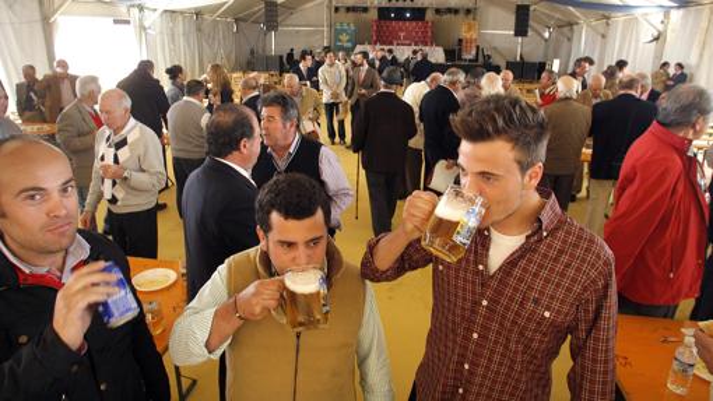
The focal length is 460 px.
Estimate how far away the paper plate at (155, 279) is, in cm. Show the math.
Edge pixels: (132, 283), (178, 275)
Real span ≈ 24.2 cm
Span in the image = √((178 − 132)² + (283 − 275)²) = 47 px
Distance from the camera = focal length × real span / span in the image = 460 × 24.2 / 47 = 236.9 cm
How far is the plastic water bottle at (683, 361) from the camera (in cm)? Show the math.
Edge pixels: (693, 329), (675, 394)
Real span ≈ 23.4 cm
Span in the image = √((693 − 675)² + (394 − 329)²) = 67 px
Distance from the camera = focal length × real span / span in the image = 460 × 23.4 / 67 = 160.7 cm
